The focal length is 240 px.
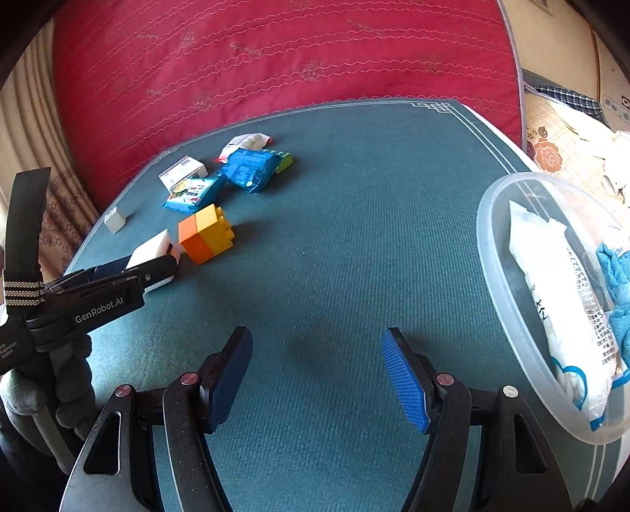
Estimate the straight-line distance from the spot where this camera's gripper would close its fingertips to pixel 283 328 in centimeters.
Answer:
2.8

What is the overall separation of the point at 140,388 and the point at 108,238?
313 millimetres

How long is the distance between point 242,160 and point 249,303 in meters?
0.18

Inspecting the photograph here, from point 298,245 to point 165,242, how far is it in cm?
12.3

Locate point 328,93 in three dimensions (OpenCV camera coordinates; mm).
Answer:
(34, -436, 497)

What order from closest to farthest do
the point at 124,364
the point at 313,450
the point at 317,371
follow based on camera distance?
the point at 313,450
the point at 317,371
the point at 124,364

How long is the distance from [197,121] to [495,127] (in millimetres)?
746

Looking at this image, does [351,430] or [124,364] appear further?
[124,364]

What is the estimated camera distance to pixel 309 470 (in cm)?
9.2

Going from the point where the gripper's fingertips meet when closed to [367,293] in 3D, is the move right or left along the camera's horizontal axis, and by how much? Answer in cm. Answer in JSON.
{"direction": "right", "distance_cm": 3.2}

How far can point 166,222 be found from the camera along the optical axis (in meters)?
0.27

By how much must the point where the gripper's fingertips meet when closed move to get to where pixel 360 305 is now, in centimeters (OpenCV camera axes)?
(2.7, -1.3, 1.7)

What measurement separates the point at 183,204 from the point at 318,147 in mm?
186

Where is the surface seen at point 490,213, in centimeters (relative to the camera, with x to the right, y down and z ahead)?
(11.3, -3.5, 12.5)

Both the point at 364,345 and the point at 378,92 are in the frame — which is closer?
the point at 364,345

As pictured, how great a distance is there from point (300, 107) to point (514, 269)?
503mm

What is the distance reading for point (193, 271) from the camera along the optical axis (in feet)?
0.65

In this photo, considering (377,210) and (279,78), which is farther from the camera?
(279,78)

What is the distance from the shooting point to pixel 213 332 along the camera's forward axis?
0.15 meters

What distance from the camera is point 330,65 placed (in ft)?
1.48

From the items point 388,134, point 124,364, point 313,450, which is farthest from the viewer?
point 388,134

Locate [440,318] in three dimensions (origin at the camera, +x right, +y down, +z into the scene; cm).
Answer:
(7.4, 3.0, 12.8)

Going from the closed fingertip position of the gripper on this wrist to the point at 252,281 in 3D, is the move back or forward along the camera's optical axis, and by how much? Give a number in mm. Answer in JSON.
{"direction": "forward", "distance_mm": 47}

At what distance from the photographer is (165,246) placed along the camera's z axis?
0.618 ft

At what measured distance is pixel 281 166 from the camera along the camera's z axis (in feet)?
0.89

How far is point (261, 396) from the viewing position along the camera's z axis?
122 millimetres

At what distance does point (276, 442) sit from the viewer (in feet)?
0.34
